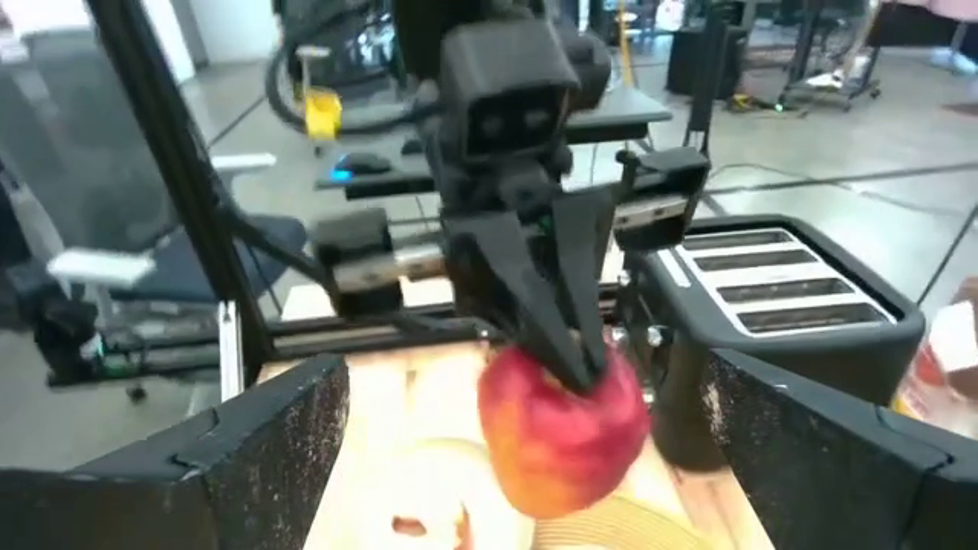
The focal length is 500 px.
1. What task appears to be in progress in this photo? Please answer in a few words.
Handling a round red fruit
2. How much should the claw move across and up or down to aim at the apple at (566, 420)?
Adjust 0.8 inches right and 2.4 inches down.
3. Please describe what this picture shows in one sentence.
A black robot arm holds a round red and orange fruit above a light-coloured table beside a black four-slot toaster, with another gripper's dark jaws in the foreground and a workshop-like room behind.
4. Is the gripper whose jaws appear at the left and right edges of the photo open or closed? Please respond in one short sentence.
The gripper is open.
